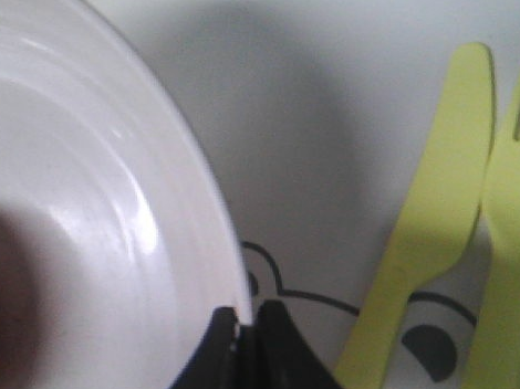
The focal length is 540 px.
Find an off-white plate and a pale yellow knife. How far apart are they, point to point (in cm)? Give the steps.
Off-white plate: at (45, 155), depth ≈ 14.4 cm
Pale yellow knife: at (434, 227), depth ≈ 17.6 cm
Gap in the image plane ≈ 11.5 cm
Depth gap = 17.6 - 14.4 = 3.2 cm
Distance = sqrt(gap in the image plane^2 + depth gap^2) = sqrt(11.5^2 + 3.2^2) = 11.9 cm
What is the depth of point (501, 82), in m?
0.18
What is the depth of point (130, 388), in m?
0.14
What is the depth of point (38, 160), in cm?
14.5
